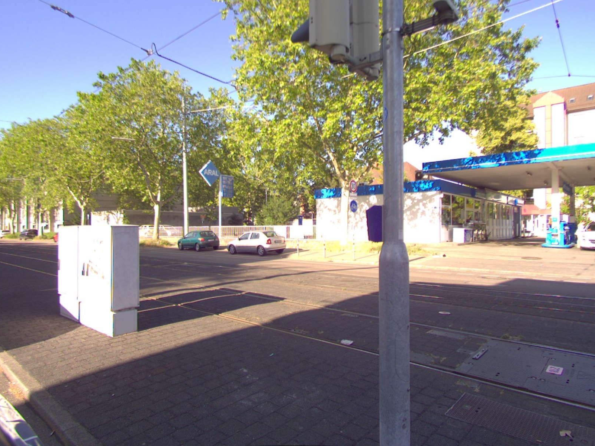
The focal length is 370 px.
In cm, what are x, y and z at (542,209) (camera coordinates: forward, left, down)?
(4758, -3123, -164)

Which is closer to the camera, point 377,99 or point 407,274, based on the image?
point 377,99

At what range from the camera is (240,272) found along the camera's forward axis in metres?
11.6

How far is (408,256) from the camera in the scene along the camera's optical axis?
1827cm

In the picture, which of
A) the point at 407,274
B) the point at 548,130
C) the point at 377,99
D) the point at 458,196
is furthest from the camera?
the point at 548,130

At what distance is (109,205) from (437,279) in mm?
69167

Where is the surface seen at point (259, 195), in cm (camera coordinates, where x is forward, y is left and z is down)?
(6270, 652, -455)

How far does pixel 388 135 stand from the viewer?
1.94 metres

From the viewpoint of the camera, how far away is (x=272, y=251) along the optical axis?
21.2m

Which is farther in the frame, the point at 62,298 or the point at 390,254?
the point at 390,254

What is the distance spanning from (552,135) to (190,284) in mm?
55950

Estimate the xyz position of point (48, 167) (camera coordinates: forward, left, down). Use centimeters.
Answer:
(4503, 3042, -657)

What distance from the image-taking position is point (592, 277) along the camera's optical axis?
1147 cm

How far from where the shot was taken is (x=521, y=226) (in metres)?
41.5

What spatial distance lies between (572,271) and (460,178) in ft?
47.6

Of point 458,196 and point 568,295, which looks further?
point 458,196

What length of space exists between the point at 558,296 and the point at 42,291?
35.3ft

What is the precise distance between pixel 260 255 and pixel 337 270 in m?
9.31

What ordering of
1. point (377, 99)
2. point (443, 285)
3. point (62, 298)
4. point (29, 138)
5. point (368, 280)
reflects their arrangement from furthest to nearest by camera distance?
point (29, 138)
point (368, 280)
point (443, 285)
point (62, 298)
point (377, 99)

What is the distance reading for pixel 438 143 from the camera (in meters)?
20.6

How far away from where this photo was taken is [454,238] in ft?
78.0

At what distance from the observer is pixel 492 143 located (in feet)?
160

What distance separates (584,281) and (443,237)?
13536 mm
